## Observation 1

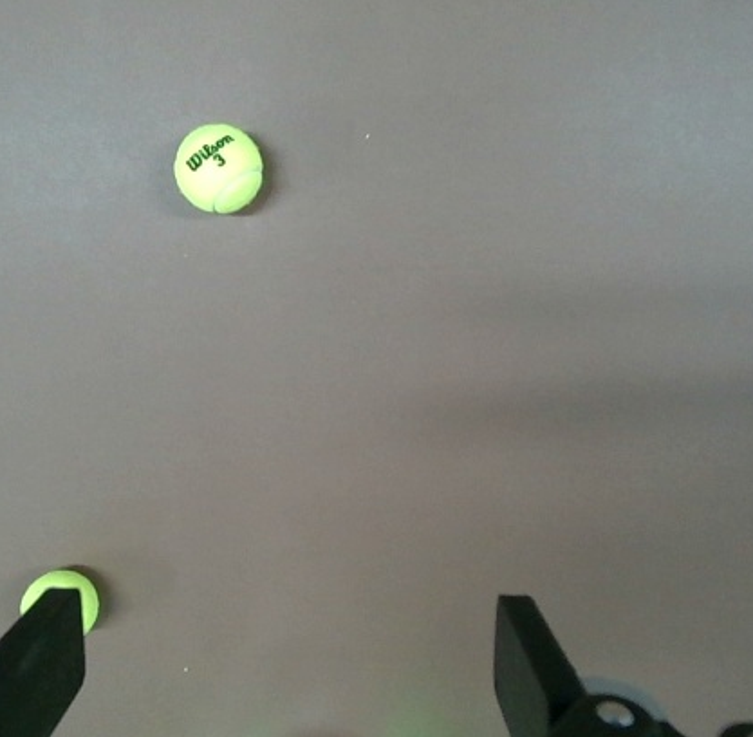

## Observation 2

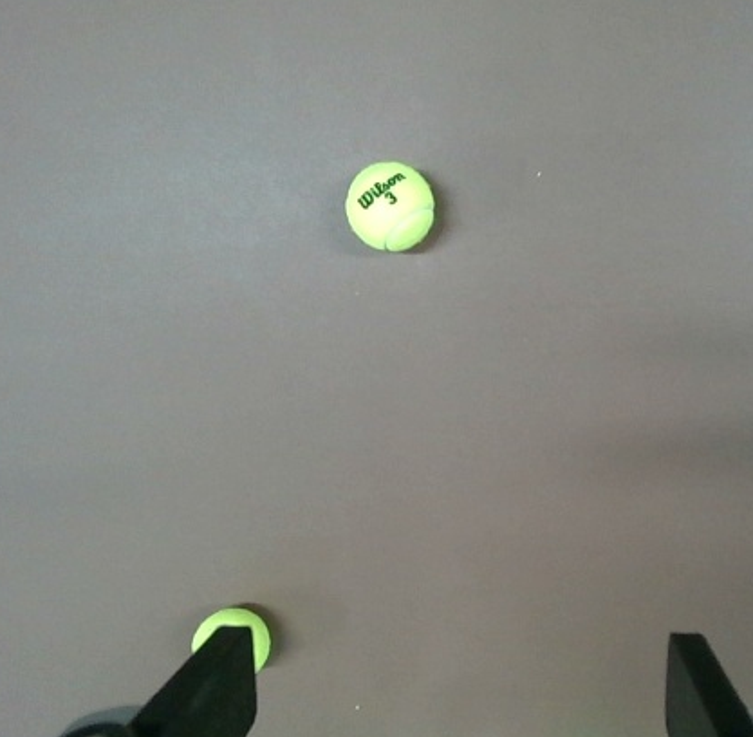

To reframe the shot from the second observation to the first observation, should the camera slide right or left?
right
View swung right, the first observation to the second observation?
no
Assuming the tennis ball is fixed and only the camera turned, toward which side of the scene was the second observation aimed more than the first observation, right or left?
left
